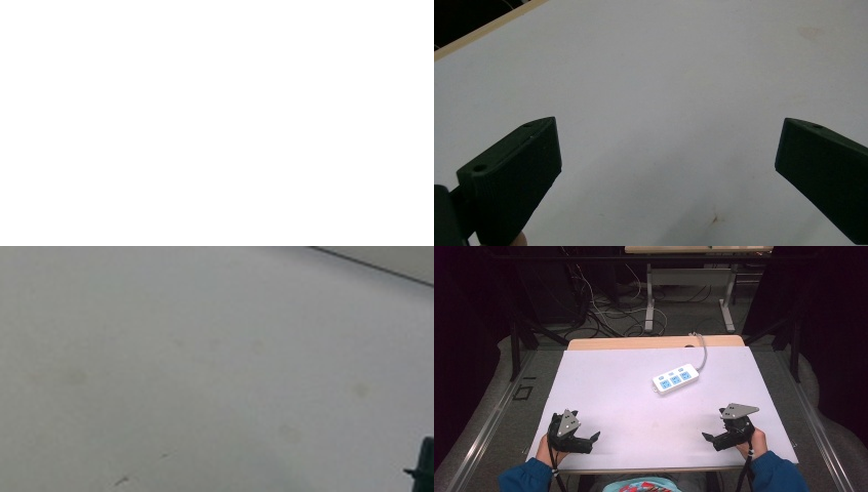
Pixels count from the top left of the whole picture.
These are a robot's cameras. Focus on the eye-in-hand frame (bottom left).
How far back from the lens is point (406, 433)?
Answer: 211 millimeters.
Ranking point (204, 322) and point (361, 482) by distance from the camera, which comes out farther?
Answer: Point (204, 322).
I'm trying to tell which is farther from the camera, point (200, 377) or point (171, 479).
Answer: Point (200, 377).
For this image, determine the depth of point (260, 446).
Answer: 192 millimeters.
How far is point (144, 429) from where the picture was taken?
Answer: 185 millimeters.
Could you tell me how far apart point (200, 377) and point (406, 433) really are?
Answer: 87 millimeters.
